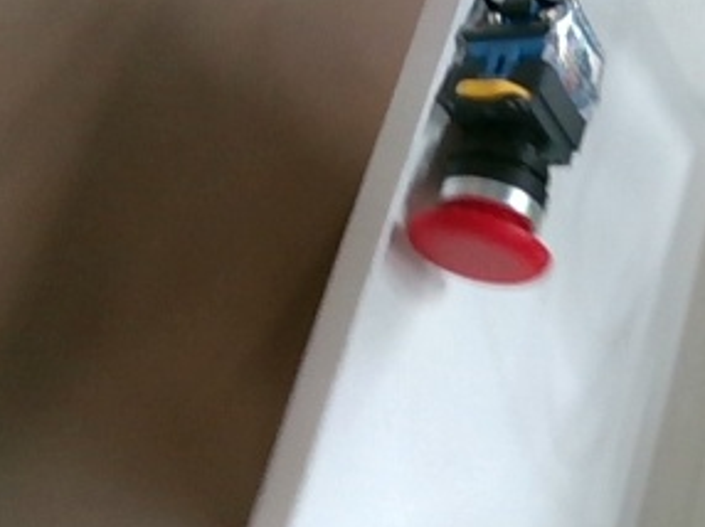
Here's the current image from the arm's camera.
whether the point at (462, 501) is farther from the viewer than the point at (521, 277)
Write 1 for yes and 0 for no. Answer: 1
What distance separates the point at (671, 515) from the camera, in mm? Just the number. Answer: 391
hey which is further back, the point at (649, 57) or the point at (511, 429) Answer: point at (649, 57)
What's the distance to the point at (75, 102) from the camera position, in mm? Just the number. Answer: 336
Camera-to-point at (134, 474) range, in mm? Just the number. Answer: 385
